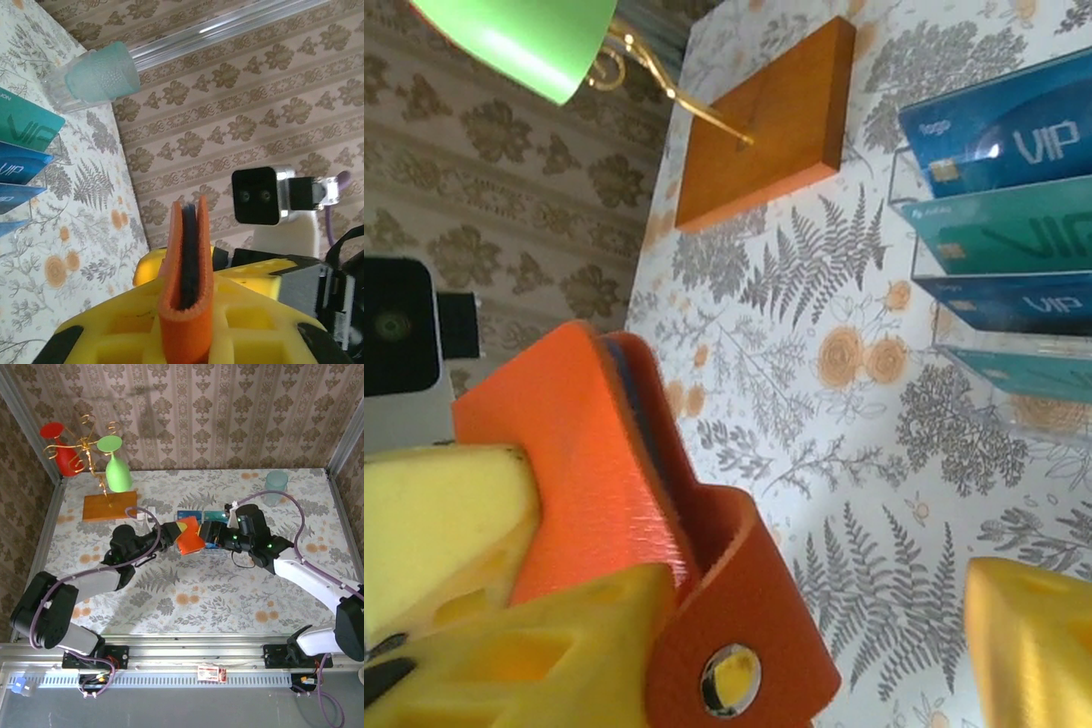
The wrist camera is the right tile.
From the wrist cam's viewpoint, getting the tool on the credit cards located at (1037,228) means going up.
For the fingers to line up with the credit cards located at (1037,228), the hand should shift 0.078m right.
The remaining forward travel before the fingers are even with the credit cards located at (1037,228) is 0.136m.
